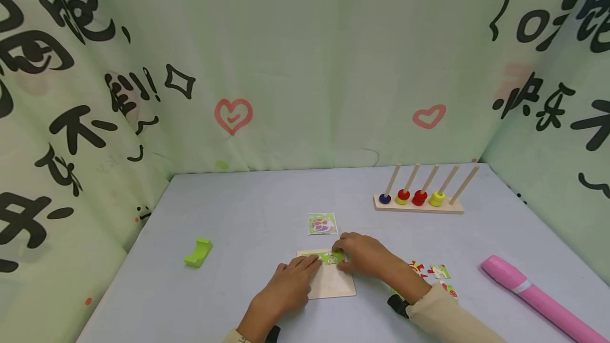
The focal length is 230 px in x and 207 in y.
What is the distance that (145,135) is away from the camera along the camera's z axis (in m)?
0.619

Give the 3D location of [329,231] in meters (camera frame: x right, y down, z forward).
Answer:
(0.081, 0.164, 0.569)

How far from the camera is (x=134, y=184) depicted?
0.602 meters

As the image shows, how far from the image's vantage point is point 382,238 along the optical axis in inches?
21.28

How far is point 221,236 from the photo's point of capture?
55.9 cm

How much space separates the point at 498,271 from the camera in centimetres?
45.0

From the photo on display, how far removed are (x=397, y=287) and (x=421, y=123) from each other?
0.480 meters

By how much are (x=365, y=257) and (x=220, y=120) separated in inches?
19.11

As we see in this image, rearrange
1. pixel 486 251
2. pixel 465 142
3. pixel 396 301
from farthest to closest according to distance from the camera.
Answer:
pixel 465 142 > pixel 486 251 > pixel 396 301

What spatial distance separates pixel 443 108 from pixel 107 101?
31.05 inches

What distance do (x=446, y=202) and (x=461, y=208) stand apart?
3.4cm

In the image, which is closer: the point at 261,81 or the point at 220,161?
the point at 261,81

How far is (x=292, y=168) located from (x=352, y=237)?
0.353 metres

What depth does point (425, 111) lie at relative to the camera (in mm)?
618

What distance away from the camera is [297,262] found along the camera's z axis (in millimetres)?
472

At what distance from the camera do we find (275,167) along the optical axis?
754mm

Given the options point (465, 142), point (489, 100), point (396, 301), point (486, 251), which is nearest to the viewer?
point (396, 301)

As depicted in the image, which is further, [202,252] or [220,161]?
[220,161]

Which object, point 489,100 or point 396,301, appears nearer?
point 396,301

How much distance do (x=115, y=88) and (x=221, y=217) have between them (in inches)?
16.45

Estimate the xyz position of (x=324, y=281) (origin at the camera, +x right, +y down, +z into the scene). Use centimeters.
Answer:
(5.7, 25.3, 47.7)

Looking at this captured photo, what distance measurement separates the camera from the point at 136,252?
1.711 feet

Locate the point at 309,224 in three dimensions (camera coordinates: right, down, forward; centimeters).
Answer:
(3.2, 15.0, 58.9)
